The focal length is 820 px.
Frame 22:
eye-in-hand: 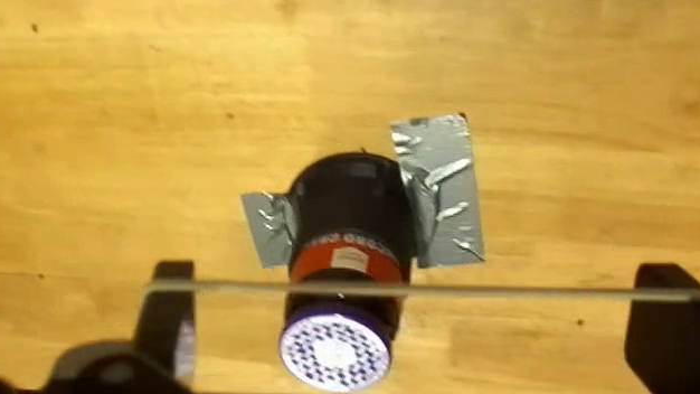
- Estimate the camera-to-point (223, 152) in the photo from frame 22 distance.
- Approx. 57.4 cm.
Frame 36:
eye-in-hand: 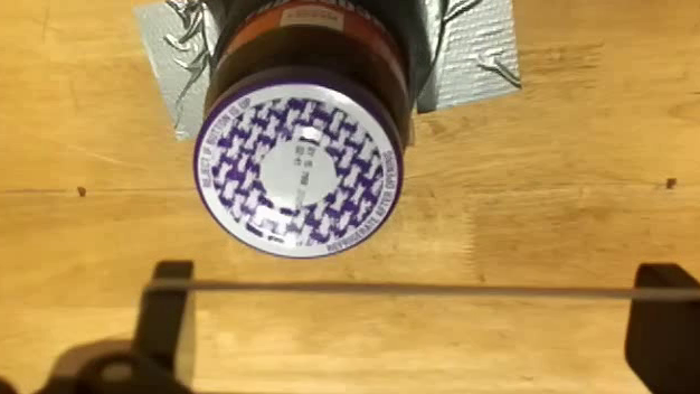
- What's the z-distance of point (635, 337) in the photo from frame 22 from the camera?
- Approx. 16.8 cm.
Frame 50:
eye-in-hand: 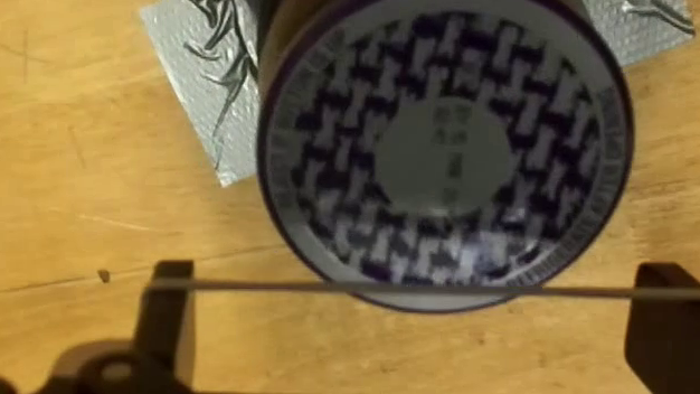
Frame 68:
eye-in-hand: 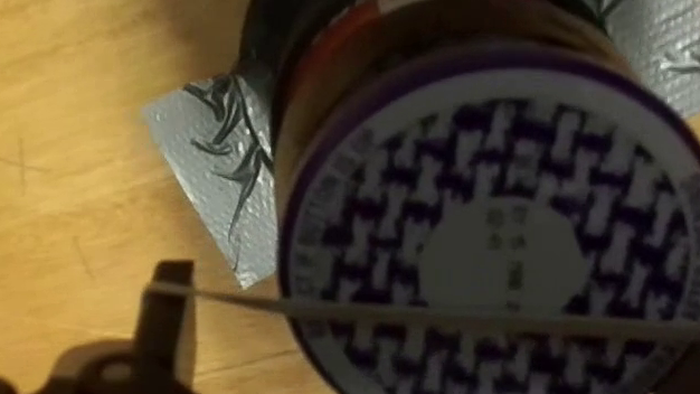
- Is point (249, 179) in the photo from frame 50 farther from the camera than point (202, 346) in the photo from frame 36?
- No.
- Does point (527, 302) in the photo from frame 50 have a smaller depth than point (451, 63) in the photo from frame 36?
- Yes.
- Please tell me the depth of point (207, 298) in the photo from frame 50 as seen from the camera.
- Approx. 32.7 cm.
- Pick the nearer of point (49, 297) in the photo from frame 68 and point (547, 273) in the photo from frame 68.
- Point (547, 273) in the photo from frame 68.
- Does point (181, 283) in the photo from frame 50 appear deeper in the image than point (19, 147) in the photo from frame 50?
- No.
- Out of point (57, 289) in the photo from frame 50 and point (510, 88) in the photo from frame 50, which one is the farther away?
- Point (57, 289) in the photo from frame 50.
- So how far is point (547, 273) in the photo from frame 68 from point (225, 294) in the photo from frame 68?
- Approx. 16.0 cm.
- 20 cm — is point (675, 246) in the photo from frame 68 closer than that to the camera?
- Yes.
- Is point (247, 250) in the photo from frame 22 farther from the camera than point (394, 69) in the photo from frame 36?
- Yes.
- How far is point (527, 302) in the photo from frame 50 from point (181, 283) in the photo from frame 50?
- Approx. 21.1 cm.
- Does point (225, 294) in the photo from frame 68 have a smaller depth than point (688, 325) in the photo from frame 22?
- No.
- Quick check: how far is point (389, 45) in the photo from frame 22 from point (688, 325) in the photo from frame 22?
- Approx. 38.2 cm.
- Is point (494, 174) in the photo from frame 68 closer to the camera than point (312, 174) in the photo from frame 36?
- Yes.
